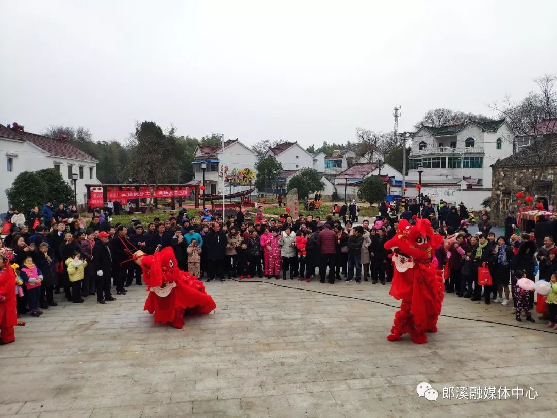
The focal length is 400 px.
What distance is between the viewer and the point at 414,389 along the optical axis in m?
4.67

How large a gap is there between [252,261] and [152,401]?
610 cm

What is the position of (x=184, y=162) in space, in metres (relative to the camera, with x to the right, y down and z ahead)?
(-11.92, -5.85, 51.28)

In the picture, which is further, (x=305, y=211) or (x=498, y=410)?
(x=305, y=211)

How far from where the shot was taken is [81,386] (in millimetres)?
4707

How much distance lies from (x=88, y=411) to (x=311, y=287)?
600 cm

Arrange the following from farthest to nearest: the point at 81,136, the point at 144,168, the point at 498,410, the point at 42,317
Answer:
the point at 81,136 > the point at 144,168 > the point at 42,317 > the point at 498,410

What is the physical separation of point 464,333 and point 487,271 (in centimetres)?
203

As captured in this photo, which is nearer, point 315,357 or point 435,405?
point 435,405

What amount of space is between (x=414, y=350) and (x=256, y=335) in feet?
7.76

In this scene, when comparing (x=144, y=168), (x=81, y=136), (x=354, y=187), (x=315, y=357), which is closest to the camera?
(x=315, y=357)

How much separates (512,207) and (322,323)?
18.0 metres

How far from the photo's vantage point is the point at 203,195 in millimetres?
25250

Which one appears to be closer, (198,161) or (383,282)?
(383,282)

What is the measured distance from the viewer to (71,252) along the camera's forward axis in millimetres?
8172

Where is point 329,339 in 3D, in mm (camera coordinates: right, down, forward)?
(781, 1989, 6160)

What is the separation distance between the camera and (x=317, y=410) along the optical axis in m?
4.25

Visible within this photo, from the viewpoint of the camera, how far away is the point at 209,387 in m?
4.69

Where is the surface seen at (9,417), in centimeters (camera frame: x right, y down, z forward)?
(-272, 210, 409)

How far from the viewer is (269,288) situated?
930 cm

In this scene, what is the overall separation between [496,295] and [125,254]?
8060 millimetres

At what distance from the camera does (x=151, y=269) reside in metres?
6.44

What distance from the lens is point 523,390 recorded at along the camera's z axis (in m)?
4.66
